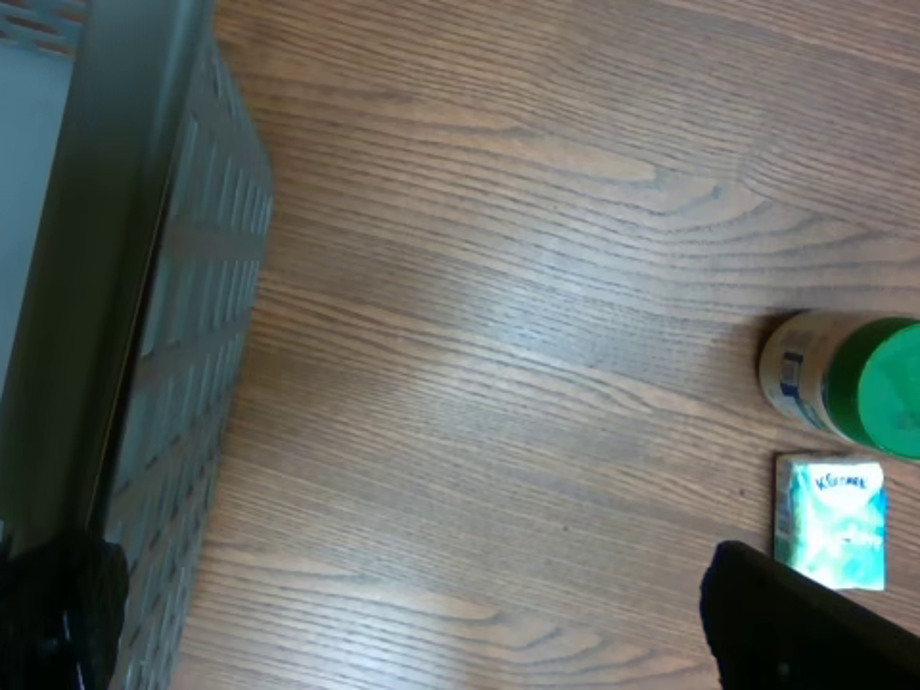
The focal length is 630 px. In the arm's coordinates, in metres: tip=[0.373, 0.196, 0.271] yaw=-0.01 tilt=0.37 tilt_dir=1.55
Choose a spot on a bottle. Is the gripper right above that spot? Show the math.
Bottle: pixel (888, 380)
Where the gripper would land: (402, 361)
Error right in the image ≈ 0.225 m
Error up in the image ≈ 0.003 m
Image right, in the arm's axes = (cos(yaw), sin(yaw)) = (cos(-0.01), sin(-0.01)) = (1.000, -0.010)
Image up, in the arm's axes = (-sin(yaw), cos(yaw)) = (0.010, 1.000)
Move = error right · image right + error up · image up = 0.225 · (1.000, -0.010) + 0.003 · (0.010, 1.000) = (0.225, 0.001) m
New position = tip + move = (0.373, 0.196) + (0.225, 0.001) = (0.598, 0.197) m
Distance to move = √(0.225² + 0.001²) = 0.225 m
Lined up (within 0.02 m)? 0.225 ≥ 0.02, so no
